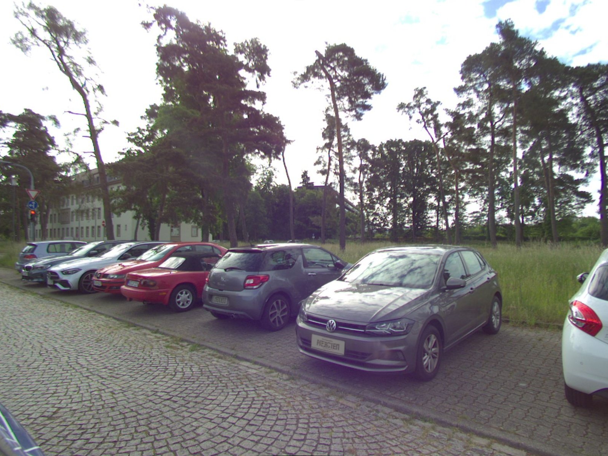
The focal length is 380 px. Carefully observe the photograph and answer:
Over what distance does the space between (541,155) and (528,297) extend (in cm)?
4561

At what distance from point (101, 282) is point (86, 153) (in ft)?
92.2

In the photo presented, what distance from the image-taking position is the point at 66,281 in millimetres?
10490

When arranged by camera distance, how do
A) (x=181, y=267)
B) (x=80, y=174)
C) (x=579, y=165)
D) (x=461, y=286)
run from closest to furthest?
(x=461, y=286), (x=181, y=267), (x=80, y=174), (x=579, y=165)

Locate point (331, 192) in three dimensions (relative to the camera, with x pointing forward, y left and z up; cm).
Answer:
(6340, -464, 574)

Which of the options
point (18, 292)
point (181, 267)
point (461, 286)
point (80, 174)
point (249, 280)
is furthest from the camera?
point (80, 174)

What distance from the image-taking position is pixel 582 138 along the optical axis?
41841mm

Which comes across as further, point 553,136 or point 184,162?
point 553,136

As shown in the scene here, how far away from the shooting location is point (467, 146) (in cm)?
4074

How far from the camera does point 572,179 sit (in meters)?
45.2

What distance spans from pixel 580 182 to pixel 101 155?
51389mm

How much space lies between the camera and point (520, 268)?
10166 mm

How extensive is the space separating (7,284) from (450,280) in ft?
49.8

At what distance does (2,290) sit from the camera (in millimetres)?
11969

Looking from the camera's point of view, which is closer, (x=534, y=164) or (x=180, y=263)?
(x=180, y=263)

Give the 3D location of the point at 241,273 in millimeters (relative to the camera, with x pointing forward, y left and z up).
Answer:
(6462, 1068, -749)

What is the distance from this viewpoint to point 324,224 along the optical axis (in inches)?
2449

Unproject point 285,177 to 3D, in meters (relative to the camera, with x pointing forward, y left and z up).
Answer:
(48.98, 2.34, 6.37)

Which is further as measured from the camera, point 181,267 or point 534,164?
point 534,164

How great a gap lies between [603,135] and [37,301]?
156 ft

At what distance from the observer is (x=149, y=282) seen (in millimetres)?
7766

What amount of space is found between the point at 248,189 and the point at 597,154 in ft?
131

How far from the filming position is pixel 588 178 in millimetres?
36792
